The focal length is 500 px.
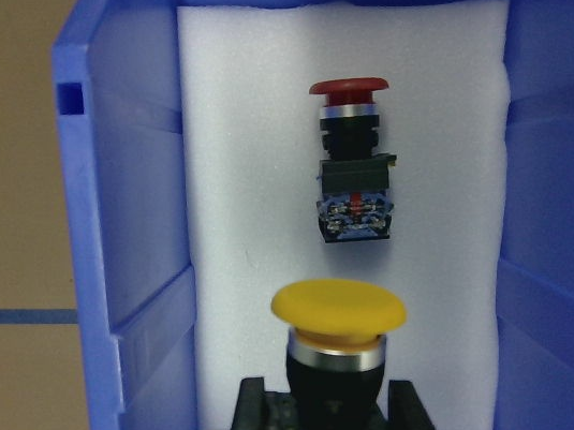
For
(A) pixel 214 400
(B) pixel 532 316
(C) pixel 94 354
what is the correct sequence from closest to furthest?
1. (C) pixel 94 354
2. (B) pixel 532 316
3. (A) pixel 214 400

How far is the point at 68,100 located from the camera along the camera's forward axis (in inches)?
6.39

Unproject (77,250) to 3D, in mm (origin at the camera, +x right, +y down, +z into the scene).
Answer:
(-71, 12, 169)

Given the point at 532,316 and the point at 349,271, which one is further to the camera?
the point at 349,271

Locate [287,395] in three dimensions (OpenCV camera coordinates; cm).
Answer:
(0.0, 5.3, 14.4)

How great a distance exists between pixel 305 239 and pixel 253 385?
0.433 ft

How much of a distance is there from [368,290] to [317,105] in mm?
136

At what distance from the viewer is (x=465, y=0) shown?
0.255m

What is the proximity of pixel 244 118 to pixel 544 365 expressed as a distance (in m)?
0.190

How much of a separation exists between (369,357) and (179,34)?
199mm

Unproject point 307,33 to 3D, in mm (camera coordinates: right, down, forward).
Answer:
(11, -94, 260)

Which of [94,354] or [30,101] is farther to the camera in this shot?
[30,101]

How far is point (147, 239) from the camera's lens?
0.213 meters

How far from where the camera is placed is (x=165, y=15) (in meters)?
0.242

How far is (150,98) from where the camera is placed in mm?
221

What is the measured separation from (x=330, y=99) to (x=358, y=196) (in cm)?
4.8

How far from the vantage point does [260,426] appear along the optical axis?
12.7cm

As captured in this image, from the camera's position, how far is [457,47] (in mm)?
257

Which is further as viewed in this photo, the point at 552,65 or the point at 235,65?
the point at 235,65

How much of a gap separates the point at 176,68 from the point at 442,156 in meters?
0.146

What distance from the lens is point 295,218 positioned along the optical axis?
0.272 meters

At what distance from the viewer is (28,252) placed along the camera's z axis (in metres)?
0.309

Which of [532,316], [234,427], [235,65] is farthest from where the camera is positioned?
[235,65]
